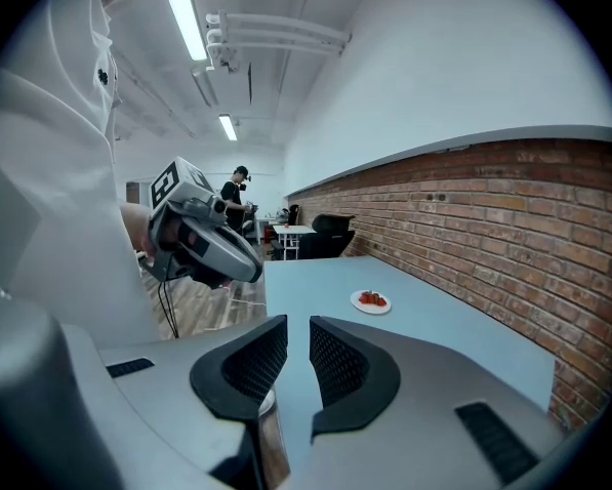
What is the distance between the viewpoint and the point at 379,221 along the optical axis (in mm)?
1052

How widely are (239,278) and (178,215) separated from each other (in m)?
0.099

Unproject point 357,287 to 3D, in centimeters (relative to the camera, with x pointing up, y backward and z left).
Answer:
(-19.4, -68.4, -23.4)

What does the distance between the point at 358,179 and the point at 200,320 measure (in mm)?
1995

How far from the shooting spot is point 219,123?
2886 millimetres

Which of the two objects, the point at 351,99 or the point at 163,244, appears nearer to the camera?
the point at 163,244

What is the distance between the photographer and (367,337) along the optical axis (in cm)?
7.6

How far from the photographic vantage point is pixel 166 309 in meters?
1.301

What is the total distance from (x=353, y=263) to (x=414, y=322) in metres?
0.562

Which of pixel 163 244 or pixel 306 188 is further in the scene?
pixel 306 188

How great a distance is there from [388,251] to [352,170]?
701 millimetres

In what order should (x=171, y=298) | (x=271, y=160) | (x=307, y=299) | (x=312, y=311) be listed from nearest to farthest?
(x=312, y=311)
(x=307, y=299)
(x=171, y=298)
(x=271, y=160)

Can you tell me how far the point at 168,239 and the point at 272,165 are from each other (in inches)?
183.28

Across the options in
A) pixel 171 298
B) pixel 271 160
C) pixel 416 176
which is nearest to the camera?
pixel 416 176

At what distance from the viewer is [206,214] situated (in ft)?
0.531

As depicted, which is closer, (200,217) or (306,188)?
(200,217)

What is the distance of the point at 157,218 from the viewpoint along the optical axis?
0.129 metres

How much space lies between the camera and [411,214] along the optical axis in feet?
2.590

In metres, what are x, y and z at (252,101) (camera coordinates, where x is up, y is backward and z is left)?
(2.618, -2.110, 0.954)

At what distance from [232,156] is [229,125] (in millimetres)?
1447

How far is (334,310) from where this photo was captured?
52.7 centimetres

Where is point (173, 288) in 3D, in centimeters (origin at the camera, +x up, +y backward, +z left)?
(-61.9, -168.8, 179.3)

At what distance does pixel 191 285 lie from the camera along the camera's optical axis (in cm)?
182.9
